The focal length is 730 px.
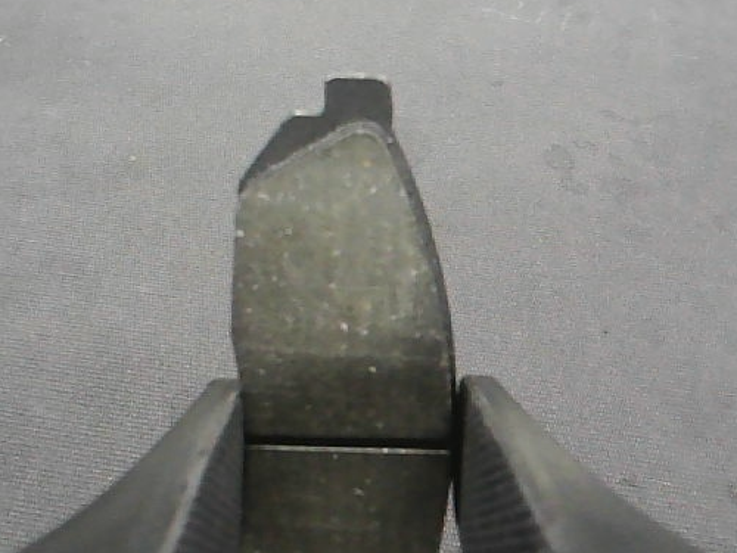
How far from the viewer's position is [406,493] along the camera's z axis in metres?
0.12

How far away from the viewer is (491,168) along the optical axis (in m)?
0.46

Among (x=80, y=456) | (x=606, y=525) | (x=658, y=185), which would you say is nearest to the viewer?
(x=606, y=525)

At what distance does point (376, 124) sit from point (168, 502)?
67 millimetres

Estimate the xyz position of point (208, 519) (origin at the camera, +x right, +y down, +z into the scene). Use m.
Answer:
(-0.020, 0.031, 0.094)

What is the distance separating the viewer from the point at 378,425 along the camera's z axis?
121mm

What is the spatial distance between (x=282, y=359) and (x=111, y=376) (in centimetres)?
28.0

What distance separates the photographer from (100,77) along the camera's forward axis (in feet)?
1.70

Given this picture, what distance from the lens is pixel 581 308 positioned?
0.40 metres

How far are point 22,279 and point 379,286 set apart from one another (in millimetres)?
349

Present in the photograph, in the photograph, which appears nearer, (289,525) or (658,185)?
(289,525)

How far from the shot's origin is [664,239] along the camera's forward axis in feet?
1.40

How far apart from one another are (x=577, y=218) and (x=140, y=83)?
31.5 cm

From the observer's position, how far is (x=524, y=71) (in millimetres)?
524

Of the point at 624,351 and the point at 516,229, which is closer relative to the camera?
the point at 624,351

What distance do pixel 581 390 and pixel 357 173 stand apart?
11.05 inches

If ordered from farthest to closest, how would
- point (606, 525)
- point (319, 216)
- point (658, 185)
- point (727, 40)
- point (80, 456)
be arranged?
point (727, 40) > point (658, 185) > point (80, 456) > point (319, 216) > point (606, 525)

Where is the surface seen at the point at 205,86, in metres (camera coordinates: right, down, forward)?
(-0.116, -0.136, 0.513)

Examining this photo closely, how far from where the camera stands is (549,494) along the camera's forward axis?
87 mm

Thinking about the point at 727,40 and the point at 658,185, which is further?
the point at 727,40

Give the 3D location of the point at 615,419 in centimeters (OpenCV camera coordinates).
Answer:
(11.9, 6.9, 35.7)

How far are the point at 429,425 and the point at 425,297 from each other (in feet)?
0.07

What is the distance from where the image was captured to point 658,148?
473 mm
